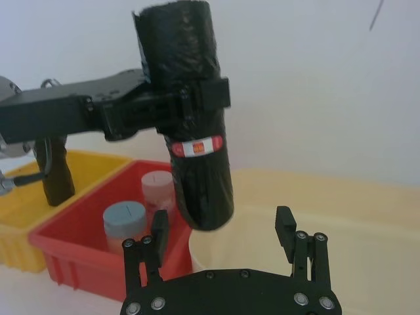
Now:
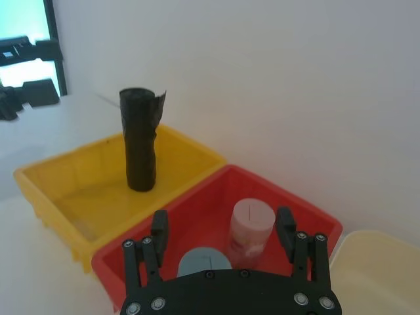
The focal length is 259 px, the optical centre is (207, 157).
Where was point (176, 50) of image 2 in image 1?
[70, 82]
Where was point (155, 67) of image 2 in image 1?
hidden
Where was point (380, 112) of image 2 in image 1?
hidden
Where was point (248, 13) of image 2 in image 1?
[120, 43]
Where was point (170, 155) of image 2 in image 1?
[84, 170]
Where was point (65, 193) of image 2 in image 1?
out of view
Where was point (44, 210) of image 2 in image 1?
out of view
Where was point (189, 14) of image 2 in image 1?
[75, 51]
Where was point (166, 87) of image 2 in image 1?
hidden
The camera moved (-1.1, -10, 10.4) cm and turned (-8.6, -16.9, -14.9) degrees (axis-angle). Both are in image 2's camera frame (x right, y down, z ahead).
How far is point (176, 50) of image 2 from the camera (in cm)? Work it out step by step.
Same point in image 1: (70, 82)
Lens distortion: small
With the camera's turn undone = (70, 82) rotated by (8.6, 16.9, 14.9) degrees = (178, 24)
Disparity in y = 24 - 50 = -26 px
Pixels from centre = 24 - 157 = -133 px
Depth = (focal length * move down - pixels from centre * move ahead) / disparity = (259 * (-10) - (-133) * 10.4) / (-26) = (-2590 - (-1383.2)) / (-26) = -1206.8 / (-26) = 46.4 cm
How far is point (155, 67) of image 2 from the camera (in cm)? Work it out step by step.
Same point in image 1: hidden, so can't triangulate
Depth by eye ≈ 52.2 cm
